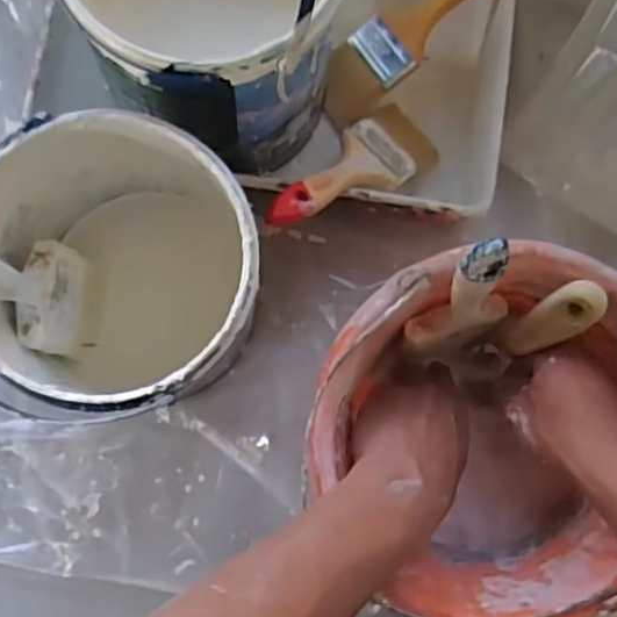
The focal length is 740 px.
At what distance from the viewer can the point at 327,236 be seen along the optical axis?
646mm

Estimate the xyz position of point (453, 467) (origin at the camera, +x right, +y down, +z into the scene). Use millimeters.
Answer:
(94, 103, 481)

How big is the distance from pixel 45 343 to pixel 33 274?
0.178 feet

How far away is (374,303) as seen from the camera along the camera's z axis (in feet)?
1.57

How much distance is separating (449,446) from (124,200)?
0.33m

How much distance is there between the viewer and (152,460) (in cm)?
59.8

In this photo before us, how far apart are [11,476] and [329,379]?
303 millimetres

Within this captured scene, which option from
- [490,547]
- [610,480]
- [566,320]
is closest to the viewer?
[610,480]

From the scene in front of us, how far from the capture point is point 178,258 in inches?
24.64

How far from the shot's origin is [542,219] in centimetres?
63.2

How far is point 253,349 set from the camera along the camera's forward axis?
0.63 m

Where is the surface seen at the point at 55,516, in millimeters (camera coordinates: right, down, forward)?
(-203, 167, 599)

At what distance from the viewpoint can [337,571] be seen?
37.2 cm

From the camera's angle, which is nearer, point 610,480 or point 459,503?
point 610,480

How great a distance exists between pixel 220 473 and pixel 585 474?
28.7 cm

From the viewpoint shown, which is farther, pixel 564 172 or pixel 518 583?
pixel 564 172

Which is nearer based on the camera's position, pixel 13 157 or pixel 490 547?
pixel 13 157

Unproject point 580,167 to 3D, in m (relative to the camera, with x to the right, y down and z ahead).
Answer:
(0.227, -0.117, 0.619)

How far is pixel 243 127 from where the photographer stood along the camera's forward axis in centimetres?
52.2

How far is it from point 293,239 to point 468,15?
0.25m

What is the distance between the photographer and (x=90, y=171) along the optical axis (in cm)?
55.1

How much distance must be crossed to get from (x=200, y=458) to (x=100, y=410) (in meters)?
0.18

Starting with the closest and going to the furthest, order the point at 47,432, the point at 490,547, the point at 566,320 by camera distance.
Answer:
the point at 566,320 → the point at 490,547 → the point at 47,432
